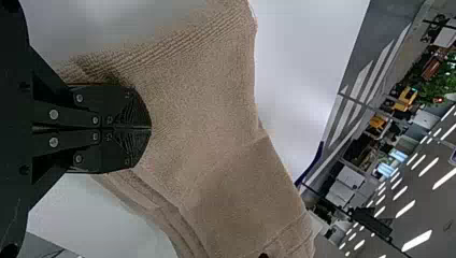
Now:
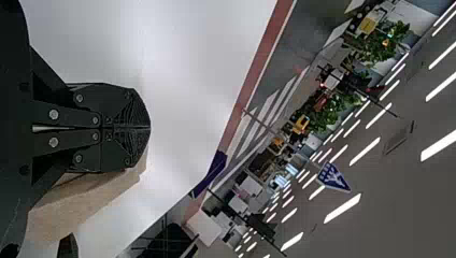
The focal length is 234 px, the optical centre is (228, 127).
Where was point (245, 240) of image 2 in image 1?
[350, 237]
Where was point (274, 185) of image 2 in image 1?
[378, 175]
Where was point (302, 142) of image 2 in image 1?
[409, 121]
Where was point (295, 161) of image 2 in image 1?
[401, 145]
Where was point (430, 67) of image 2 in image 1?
out of view
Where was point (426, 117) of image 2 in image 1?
out of view
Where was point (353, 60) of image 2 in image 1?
out of view
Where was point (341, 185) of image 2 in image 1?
out of view
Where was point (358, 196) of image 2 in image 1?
out of view
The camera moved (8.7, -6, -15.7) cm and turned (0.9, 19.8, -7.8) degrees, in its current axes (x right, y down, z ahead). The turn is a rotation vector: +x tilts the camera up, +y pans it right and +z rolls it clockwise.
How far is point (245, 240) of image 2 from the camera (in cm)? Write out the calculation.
In image 1: (350, 237)
Lens distortion: small
Corrected for the turn = (350, 237) rotated by (-0.9, -19.8, 7.8) degrees = (246, 240)
Shift in x = 246 - 245 = 1 px, too small to triangulate
Estimated depth ≈ 798.9 cm
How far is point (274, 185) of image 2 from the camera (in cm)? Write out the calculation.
In image 1: (378, 175)
Lens distortion: small
Corrected for the turn = (378, 175) rotated by (-0.9, -19.8, 7.8) degrees = (275, 185)
Shift in x = 275 - 274 = 1 px, too small to triangulate
Estimated depth ≈ 965.7 cm
